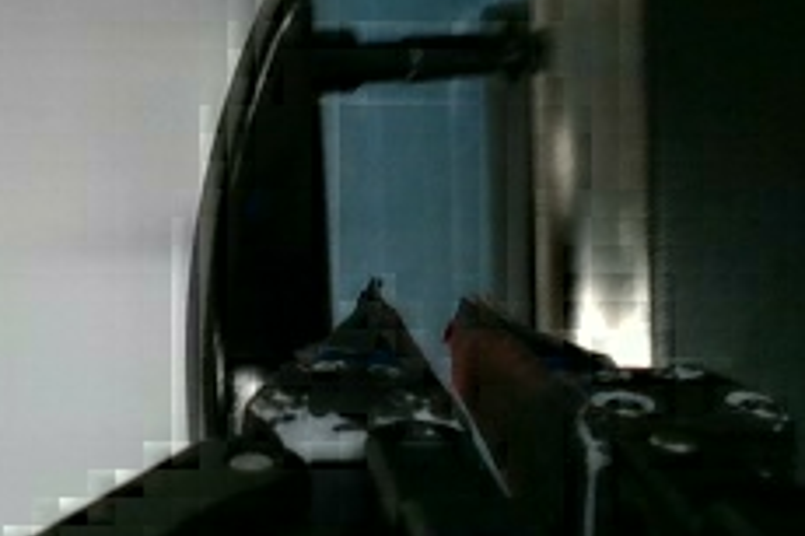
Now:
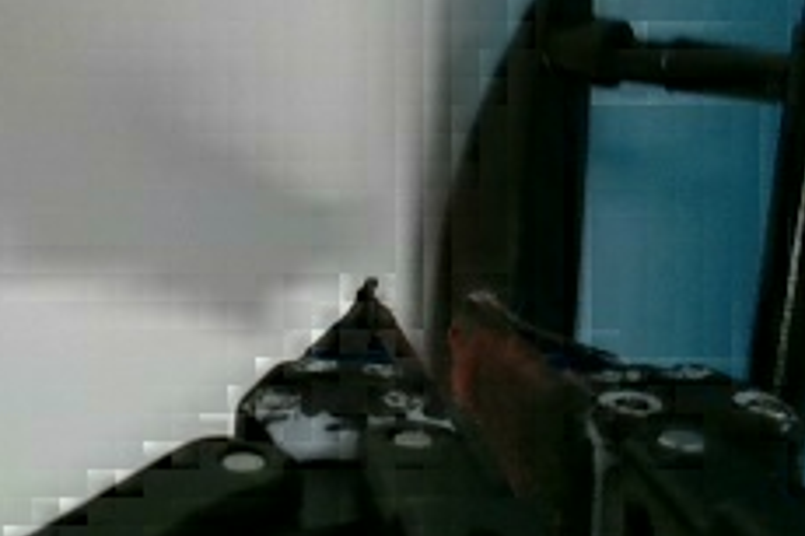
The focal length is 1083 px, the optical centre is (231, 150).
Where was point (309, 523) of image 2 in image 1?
on the gripper
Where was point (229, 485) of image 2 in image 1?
on the gripper
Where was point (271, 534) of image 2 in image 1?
on the gripper
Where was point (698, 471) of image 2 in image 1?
on the gripper
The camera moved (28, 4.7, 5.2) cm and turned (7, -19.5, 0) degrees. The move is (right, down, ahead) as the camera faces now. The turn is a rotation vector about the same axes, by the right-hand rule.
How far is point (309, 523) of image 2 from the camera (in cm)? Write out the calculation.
Same point in image 1: it moves with the camera, so can't triangulate
Depth by eye: about 10.8 cm
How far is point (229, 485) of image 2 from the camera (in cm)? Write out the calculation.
Same point in image 1: it moves with the camera, so can't triangulate
Depth by eye: about 10.5 cm
